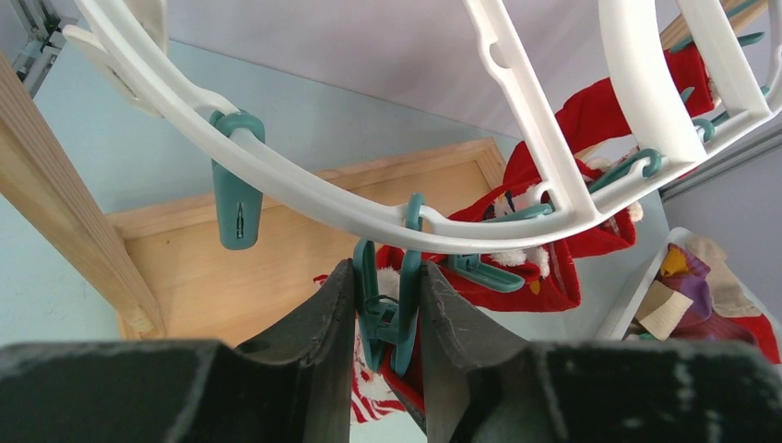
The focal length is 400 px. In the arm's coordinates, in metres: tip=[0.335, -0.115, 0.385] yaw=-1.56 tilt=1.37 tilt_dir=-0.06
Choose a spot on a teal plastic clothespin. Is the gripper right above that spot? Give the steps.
Teal plastic clothespin: at (237, 197)
Where the gripper would land: (388, 270)
Gap right in the picture ≈ -0.056 m
Gap up in the picture ≈ 0.008 m
Picture right, in the arm's axes = (cos(yaw), sin(yaw)) = (cos(-1.56), sin(-1.56)) = (0.011, -1.000)
Picture up, in the arm's axes = (-sin(yaw), cos(yaw)) = (1.000, 0.011)
Move = gap right · picture right + gap up · picture up = -0.056 · (0.011, -1.000) + 0.008 · (1.000, 0.011) = (0.007, 0.056) m
New position = tip + move = (0.335, -0.115) + (0.007, 0.056) = (0.342, -0.059) m
Length of the move = √(0.007² + 0.056²) = 0.056 m
Lined up (within 0.02 m)? 0.056 ≥ 0.02, so no
